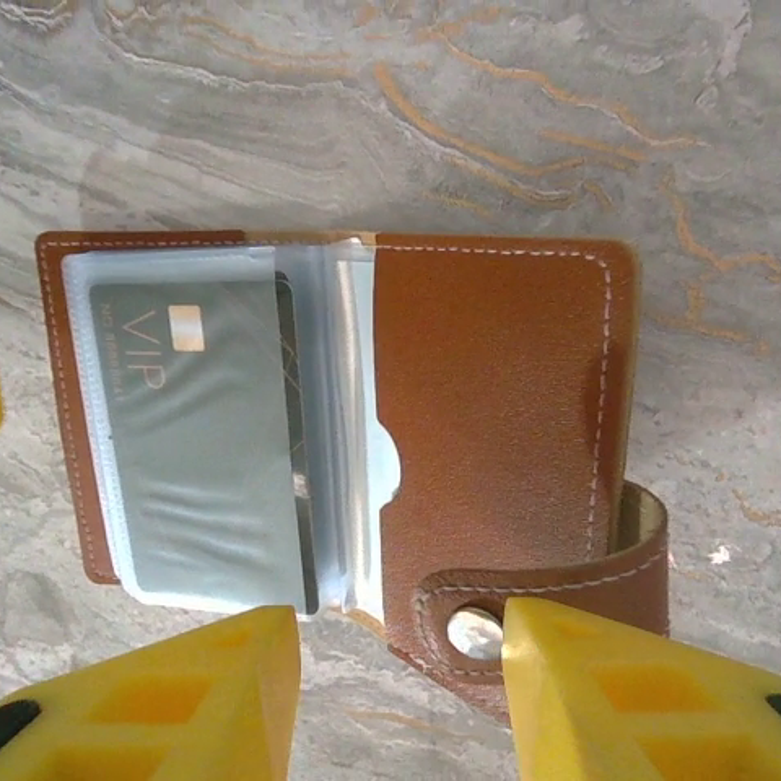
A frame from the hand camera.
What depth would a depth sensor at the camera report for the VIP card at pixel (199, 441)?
16.0 cm
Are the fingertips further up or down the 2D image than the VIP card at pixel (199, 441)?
down
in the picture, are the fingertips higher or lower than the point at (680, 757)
higher
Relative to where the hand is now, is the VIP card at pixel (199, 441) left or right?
left
